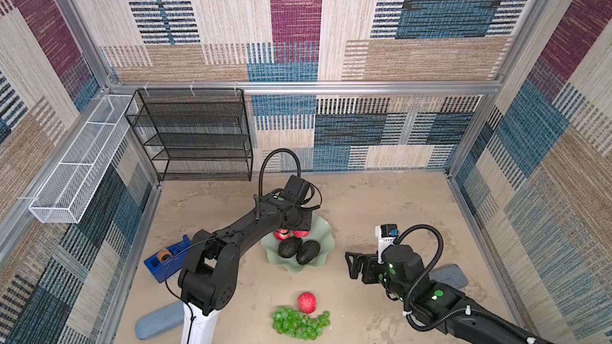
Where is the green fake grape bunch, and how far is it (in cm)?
(290, 321), 82.7 cm
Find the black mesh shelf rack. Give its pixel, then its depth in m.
(190, 134), 1.132 m
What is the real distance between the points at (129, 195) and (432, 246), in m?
1.054
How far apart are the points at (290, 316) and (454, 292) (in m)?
0.415
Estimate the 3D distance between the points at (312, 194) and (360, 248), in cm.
30.9
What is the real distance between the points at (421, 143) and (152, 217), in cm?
104.7
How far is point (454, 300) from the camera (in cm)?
57.8
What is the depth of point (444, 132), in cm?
113.9
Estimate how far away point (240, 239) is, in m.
0.590
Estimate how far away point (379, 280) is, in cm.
71.6
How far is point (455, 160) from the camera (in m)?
1.211
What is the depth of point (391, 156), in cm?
122.9
